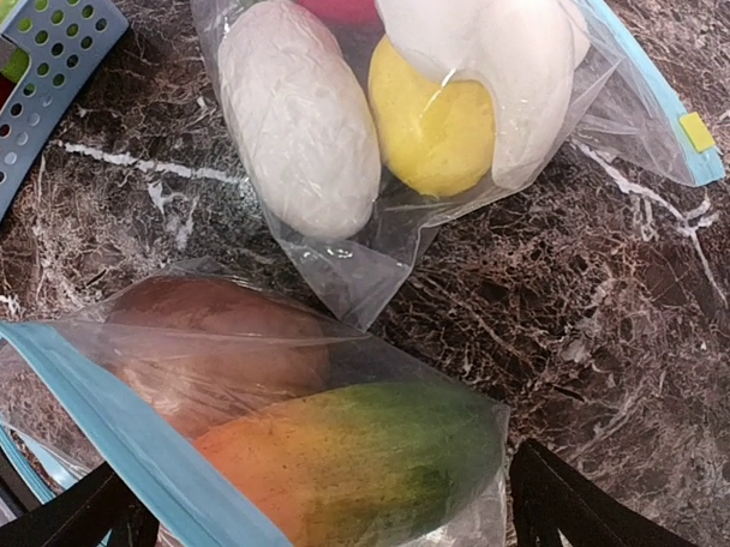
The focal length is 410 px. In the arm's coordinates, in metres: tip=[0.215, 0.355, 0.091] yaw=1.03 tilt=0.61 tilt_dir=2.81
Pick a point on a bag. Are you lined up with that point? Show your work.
Bag: pixel (455, 82)
Where the gripper would land if it went straight down: (364, 407)
Offset right in the image ≈ 0.037 m
Offset up in the image ≈ 0.112 m
Image right, in the arm's axes = (cos(yaw), sin(yaw)) = (cos(1.03), sin(1.03)) = (0.515, 0.857)
Image up, in the arm's axes = (-sin(yaw), cos(yaw)) = (-0.857, 0.515)
Move = offset right * image right + offset up * image up = 0.037 * (0.515, 0.857) + 0.112 * (-0.857, 0.515) = (-0.077, 0.089) m
New position = tip + move = (0.215, 0.355) + (-0.077, 0.089) = (0.138, 0.444) m
Length of the move = sqrt((-0.077)^2 + 0.089^2) = 0.118 m
Lined up (within 0.02 m)? 0.118 >= 0.02, so no
